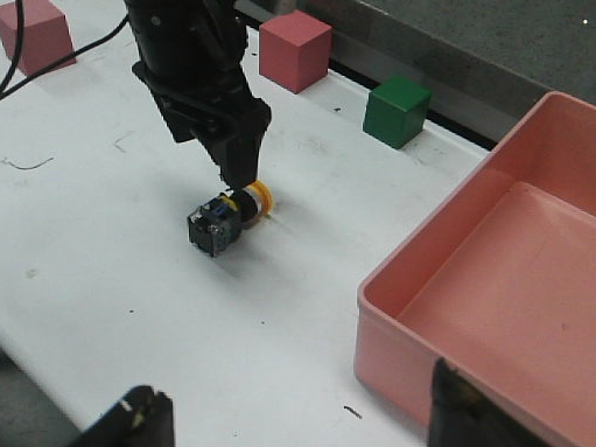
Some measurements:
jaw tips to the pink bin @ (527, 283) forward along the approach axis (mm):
370
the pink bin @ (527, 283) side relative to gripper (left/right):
right
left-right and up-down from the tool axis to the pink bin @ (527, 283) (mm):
right: 204 and down: 119
